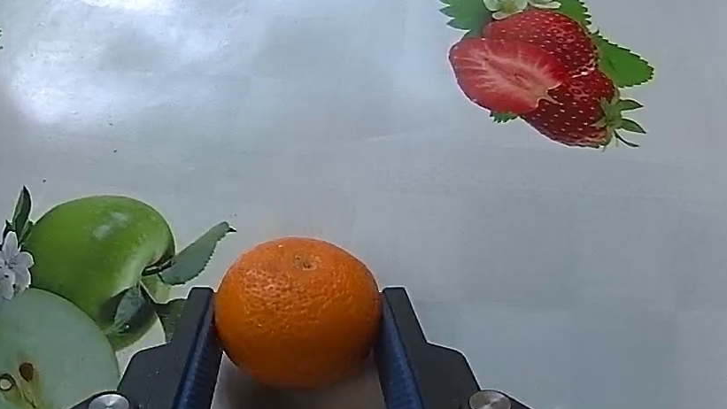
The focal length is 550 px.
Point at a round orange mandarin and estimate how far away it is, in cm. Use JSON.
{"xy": [298, 312], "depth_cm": 10.3}
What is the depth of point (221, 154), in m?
0.163
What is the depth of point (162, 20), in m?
0.203
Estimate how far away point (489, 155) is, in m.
0.151
